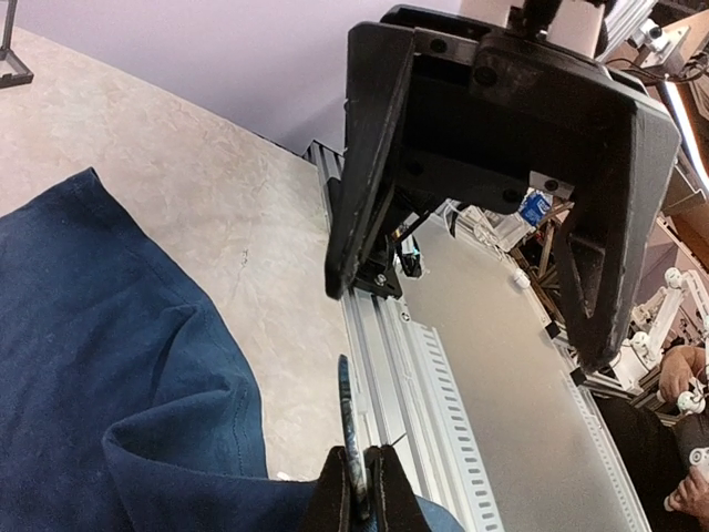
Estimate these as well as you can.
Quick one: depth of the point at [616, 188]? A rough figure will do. 90 mm
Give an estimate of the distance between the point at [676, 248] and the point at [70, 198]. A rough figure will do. 4072 mm
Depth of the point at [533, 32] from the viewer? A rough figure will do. 105 mm
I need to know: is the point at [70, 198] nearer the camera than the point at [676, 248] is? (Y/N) Y
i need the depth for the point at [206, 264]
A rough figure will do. 282 mm
